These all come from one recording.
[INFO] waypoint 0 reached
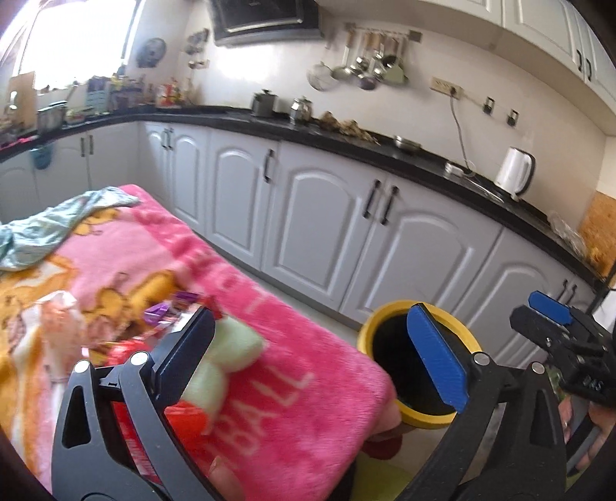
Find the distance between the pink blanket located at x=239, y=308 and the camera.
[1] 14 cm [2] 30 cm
2
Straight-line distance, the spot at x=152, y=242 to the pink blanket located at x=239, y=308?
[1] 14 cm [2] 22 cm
2
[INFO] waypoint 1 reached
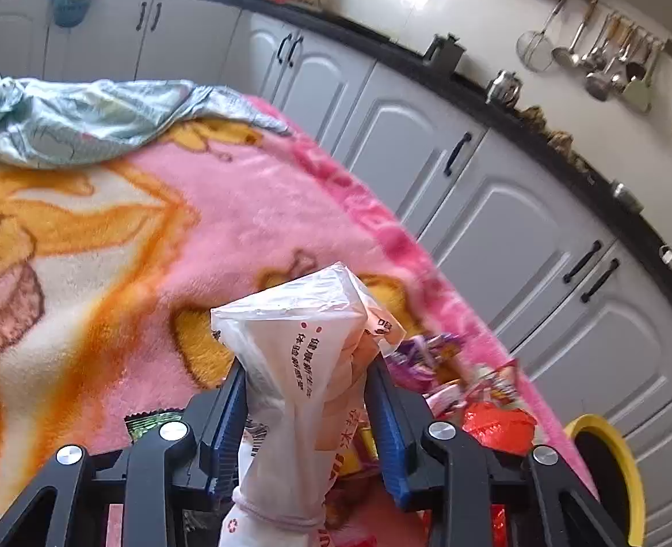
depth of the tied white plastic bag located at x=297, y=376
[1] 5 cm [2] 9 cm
2
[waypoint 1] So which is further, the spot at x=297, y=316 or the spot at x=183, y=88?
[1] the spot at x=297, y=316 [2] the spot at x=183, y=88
2
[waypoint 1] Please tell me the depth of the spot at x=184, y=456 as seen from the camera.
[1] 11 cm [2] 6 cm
2
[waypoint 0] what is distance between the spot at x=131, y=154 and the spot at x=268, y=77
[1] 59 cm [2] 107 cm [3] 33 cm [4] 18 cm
2
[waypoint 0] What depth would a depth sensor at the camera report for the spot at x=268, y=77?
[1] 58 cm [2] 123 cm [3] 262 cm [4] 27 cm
2
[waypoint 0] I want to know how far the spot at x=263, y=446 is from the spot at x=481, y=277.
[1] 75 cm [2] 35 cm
1
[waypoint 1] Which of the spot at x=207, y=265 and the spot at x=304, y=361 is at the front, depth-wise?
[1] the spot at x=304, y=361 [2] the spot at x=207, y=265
1
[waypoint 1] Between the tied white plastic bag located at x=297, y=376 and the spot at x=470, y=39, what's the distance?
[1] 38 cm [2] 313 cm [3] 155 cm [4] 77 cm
3
